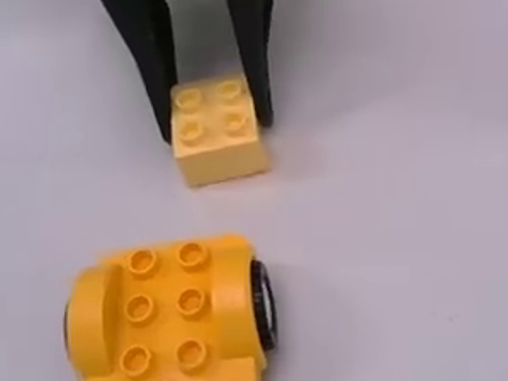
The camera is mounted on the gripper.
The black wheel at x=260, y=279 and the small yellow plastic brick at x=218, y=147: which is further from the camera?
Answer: The small yellow plastic brick
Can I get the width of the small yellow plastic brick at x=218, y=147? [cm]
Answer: 3.2 centimetres
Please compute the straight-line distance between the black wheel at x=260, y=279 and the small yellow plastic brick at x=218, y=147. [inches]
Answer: 2.3 inches
